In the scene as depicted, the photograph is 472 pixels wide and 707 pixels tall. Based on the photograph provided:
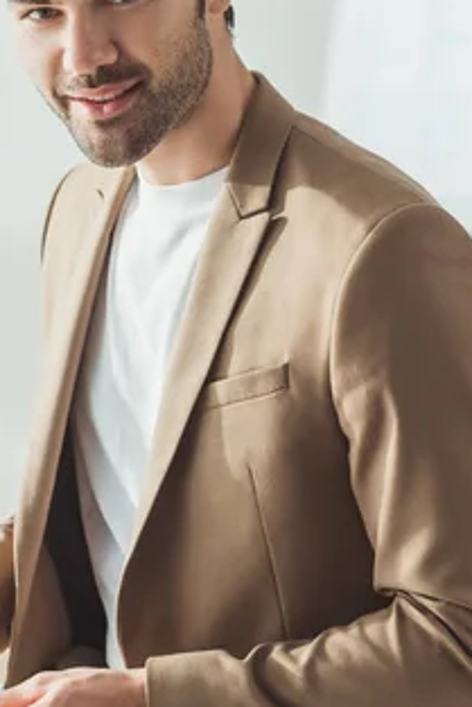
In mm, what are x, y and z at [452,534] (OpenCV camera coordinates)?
(170, 141, 1243)

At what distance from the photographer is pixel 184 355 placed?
137 centimetres

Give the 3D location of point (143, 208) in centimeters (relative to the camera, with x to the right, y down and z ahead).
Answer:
(-9, -14, 157)

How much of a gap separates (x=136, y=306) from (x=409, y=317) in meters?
0.38

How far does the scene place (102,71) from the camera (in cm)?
141

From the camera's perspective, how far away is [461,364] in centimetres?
125

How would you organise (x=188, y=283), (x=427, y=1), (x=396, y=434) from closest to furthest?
(x=396, y=434) < (x=188, y=283) < (x=427, y=1)

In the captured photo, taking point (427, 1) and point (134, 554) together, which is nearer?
point (134, 554)

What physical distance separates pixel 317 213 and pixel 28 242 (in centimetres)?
222

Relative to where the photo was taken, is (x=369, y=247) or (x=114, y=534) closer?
(x=369, y=247)

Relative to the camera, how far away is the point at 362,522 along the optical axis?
1340 mm

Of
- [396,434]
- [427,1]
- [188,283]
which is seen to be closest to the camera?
[396,434]

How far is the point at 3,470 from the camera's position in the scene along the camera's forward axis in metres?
3.55

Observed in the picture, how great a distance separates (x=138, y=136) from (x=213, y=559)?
0.39 m

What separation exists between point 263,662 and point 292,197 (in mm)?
398

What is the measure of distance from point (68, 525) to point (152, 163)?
0.37m

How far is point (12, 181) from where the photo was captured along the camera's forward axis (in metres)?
3.46

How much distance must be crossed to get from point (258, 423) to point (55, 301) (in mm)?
432

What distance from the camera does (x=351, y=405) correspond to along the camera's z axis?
126cm

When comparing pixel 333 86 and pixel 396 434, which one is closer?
pixel 396 434

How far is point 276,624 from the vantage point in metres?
1.33

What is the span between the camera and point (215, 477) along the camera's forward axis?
1.34 metres

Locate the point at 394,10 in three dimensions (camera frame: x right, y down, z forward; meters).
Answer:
(0.32, -0.69, 3.14)
